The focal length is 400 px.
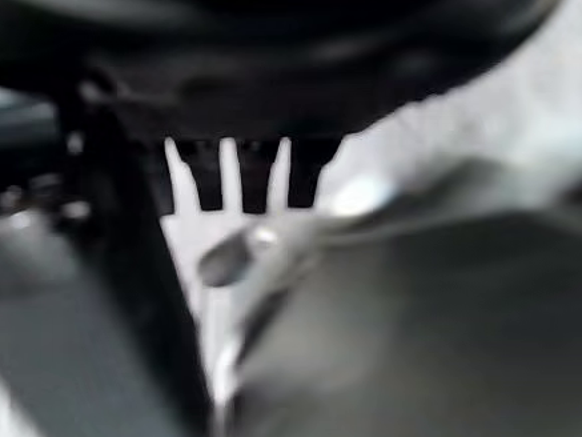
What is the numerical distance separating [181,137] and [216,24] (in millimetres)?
32

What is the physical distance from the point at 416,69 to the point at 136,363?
6.4 cm

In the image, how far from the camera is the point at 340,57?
0.054m

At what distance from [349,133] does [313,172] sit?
2.08 inches

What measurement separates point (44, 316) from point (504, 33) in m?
0.077

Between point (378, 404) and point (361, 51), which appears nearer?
point (361, 51)

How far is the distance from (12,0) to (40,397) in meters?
0.063

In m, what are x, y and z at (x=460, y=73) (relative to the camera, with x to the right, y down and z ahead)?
(0.024, -0.021, 0.063)

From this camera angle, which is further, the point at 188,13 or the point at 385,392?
the point at 385,392

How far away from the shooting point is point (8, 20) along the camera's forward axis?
0.143 feet

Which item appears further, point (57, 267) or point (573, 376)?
point (573, 376)

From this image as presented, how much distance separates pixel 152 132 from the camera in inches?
2.76

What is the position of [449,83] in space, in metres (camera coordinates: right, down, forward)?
(0.024, -0.021, 0.065)

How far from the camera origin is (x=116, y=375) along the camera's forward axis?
67mm

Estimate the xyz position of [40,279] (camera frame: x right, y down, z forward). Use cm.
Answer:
(-3.6, 0.9, 5.5)

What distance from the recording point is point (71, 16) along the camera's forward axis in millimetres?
44

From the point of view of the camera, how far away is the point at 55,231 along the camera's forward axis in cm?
5.3

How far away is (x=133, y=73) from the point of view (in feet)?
0.175

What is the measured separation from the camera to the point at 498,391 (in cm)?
15.7

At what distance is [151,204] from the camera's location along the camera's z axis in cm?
6.9

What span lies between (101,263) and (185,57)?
0.032 meters
